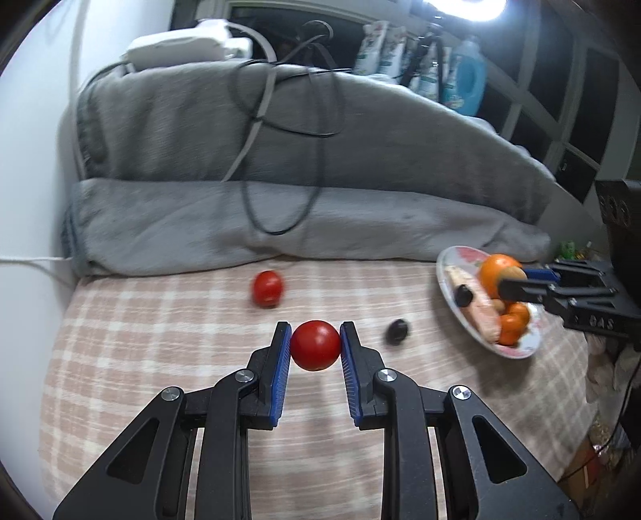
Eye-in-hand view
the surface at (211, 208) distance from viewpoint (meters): 0.23
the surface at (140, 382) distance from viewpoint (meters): 0.14
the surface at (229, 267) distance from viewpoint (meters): 0.25
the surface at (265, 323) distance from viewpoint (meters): 0.21
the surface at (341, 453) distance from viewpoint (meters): 0.14
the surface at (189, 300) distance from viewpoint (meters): 0.21
